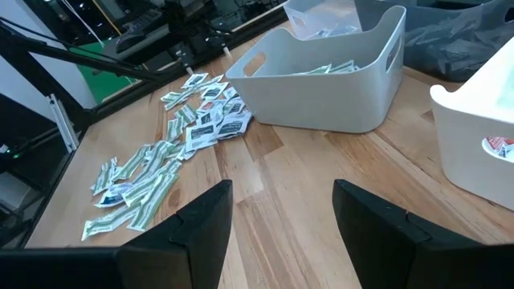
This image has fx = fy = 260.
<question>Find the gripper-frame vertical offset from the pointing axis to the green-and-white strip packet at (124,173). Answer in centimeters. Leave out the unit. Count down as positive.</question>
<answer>13.6</answer>
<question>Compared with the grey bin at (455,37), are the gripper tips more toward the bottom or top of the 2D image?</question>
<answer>bottom</answer>
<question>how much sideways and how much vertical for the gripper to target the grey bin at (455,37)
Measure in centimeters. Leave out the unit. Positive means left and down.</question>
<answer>-19.4, -6.7</answer>
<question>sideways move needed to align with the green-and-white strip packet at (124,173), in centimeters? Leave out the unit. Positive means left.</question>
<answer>23.4</answer>
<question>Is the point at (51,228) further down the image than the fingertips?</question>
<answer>yes</answer>
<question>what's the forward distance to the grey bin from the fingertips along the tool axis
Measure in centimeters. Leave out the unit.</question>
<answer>19.7</answer>
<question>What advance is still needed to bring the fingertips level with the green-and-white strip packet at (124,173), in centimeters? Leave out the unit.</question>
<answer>27.9</answer>
